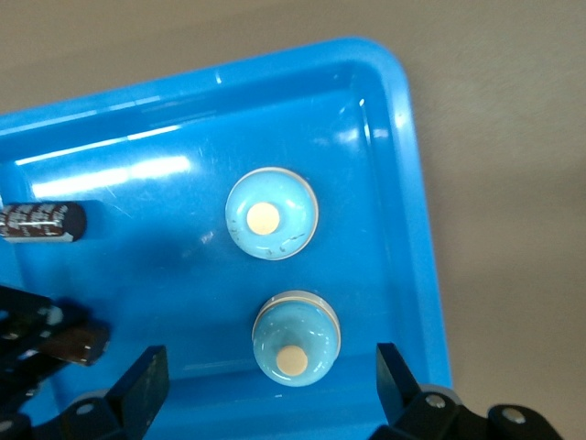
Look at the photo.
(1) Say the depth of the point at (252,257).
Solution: ~26.1 centimeters
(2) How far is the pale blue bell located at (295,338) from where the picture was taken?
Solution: ~22.7 centimeters
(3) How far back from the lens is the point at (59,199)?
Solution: ~26.8 centimeters
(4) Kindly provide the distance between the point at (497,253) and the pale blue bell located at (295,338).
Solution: ~15.4 centimeters
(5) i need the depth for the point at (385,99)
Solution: ~21.4 centimeters
